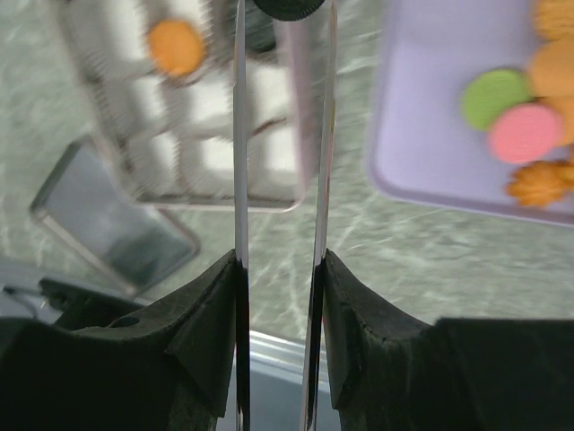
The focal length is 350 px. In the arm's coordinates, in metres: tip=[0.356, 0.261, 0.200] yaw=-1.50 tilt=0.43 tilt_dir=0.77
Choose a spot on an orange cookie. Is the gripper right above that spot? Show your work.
Orange cookie: pixel (176, 45)
Spot straight below the gripper: (350, 125)
Offset right in the image ≈ -0.137 m
Offset up in the image ≈ 0.063 m
Image right, in the arm's axes = (cos(yaw), sin(yaw)) = (cos(-1.50), sin(-1.50)) = (0.071, -0.997)
Image up, in the arm's axes = (-sin(yaw), cos(yaw)) = (0.997, 0.071)
Move = offset right × image right + offset up × image up = -0.137 × (0.071, -0.997) + 0.063 × (0.997, 0.071) = (0.053, 0.141) m
Target = tip + move = (0.356, 0.261) + (0.053, 0.141) = (0.409, 0.402) m
Distance to move = √(0.053² + 0.141²) = 0.151 m
Lined up (within 0.02 m)? 0.151 ≥ 0.02, so no
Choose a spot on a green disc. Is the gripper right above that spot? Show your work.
Green disc: pixel (500, 89)
Spot straight below the gripper: (350, 125)
Offset right in the image ≈ 0.104 m
Offset up in the image ≈ 0.040 m
Image right, in the arm's axes = (cos(yaw), sin(yaw)) = (cos(-1.50), sin(-1.50)) = (0.071, -0.997)
Image up, in the arm's axes = (-sin(yaw), cos(yaw)) = (0.997, 0.071)
Move = offset right × image right + offset up × image up = 0.104 × (0.071, -0.997) + 0.040 × (0.997, 0.071) = (0.047, -0.101) m
Target = tip + move = (0.356, 0.261) + (0.047, -0.101) = (0.403, 0.160) m
Distance to move = √(0.047² + (-0.101)²) = 0.111 m
Lined up (within 0.02 m)? 0.111 ≥ 0.02, so no
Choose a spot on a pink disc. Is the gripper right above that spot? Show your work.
Pink disc: pixel (529, 129)
Spot straight below the gripper: (350, 125)
Offset right in the image ≈ 0.128 m
Offset up in the image ≈ 0.015 m
Image right, in the arm's axes = (cos(yaw), sin(yaw)) = (cos(-1.50), sin(-1.50)) = (0.071, -0.997)
Image up, in the arm's axes = (-sin(yaw), cos(yaw)) = (0.997, 0.071)
Move = offset right × image right + offset up × image up = 0.128 × (0.071, -0.997) + 0.015 × (0.997, 0.071) = (0.024, -0.127) m
Target = tip + move = (0.356, 0.261) + (0.024, -0.127) = (0.380, 0.134) m
Distance to move = √(0.024² + (-0.127)²) = 0.129 m
Lined up (within 0.02 m)? 0.129 ≥ 0.02, so no
